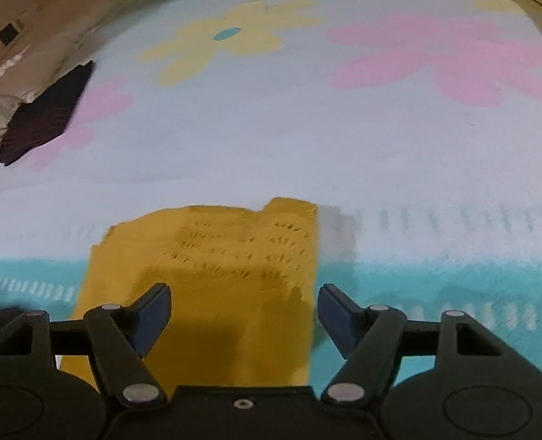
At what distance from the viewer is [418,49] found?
1.206 feet

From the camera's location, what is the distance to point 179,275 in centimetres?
23.9

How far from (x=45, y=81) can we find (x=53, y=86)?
8.9 cm

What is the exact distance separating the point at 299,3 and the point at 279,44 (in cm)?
14.7

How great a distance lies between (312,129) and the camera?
0.336m

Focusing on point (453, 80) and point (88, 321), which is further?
point (453, 80)

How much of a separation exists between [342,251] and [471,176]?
12.7cm

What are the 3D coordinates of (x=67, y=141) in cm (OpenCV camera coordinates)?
(-32.9, -12.7, 48.9)

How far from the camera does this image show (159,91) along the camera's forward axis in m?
0.478

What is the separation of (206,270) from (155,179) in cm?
16.9

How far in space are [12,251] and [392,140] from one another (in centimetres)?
47.3

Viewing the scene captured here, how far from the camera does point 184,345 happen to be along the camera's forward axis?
8.22 inches

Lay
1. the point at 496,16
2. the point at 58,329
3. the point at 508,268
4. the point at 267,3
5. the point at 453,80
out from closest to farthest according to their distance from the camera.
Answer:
the point at 58,329 < the point at 508,268 < the point at 453,80 < the point at 496,16 < the point at 267,3

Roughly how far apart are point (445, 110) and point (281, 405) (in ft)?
1.079

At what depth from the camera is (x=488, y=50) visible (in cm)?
33.5

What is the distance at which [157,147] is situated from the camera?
394mm

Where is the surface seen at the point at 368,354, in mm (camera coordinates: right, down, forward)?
(22, 30, 72)

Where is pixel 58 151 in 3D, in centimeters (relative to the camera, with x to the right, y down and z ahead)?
(-34.0, -11.1, 48.0)

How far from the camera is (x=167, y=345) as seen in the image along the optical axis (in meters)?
0.211

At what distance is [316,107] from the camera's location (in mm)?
353

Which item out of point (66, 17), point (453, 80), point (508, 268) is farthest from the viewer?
point (66, 17)

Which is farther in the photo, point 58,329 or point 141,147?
point 141,147
